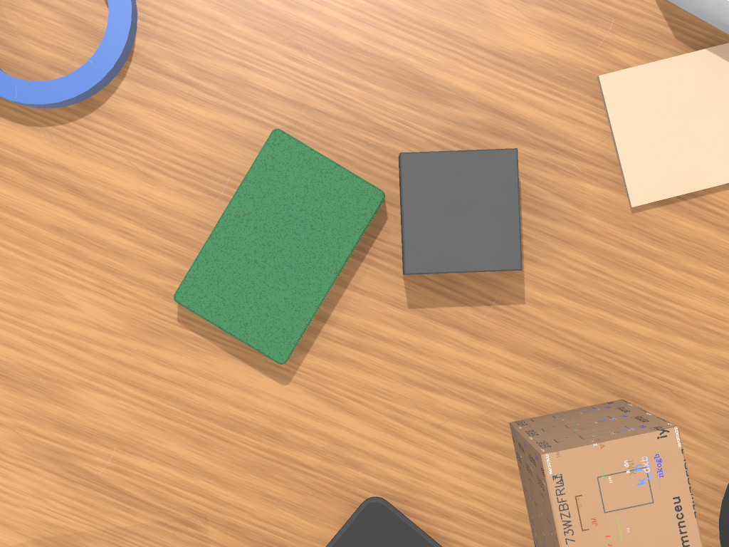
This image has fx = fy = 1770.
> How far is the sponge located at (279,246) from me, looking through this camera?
about 94.6 cm
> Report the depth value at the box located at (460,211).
about 93.4 cm
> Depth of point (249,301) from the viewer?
about 94.6 cm
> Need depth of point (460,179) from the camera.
about 93.4 cm
